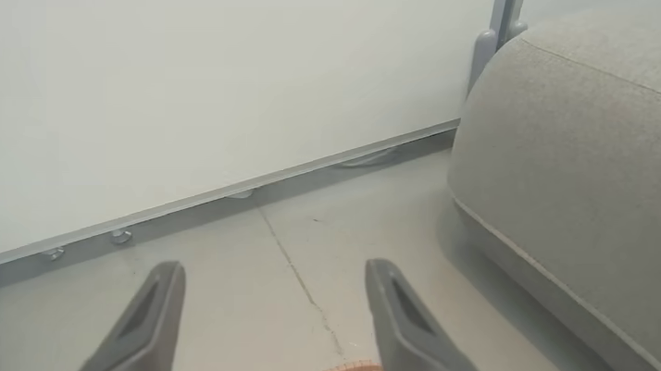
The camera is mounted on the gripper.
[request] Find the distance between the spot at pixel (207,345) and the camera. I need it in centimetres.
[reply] Approximately 57.7 cm
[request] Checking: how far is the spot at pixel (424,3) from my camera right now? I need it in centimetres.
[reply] Approximately 73.9 cm
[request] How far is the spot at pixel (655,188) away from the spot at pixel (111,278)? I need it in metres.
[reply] Approximately 0.688 m
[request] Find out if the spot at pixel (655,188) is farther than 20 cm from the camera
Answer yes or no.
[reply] Yes
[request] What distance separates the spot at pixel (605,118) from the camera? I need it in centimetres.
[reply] Approximately 42.5 cm
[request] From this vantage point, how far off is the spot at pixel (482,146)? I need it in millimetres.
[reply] Approximately 564 mm
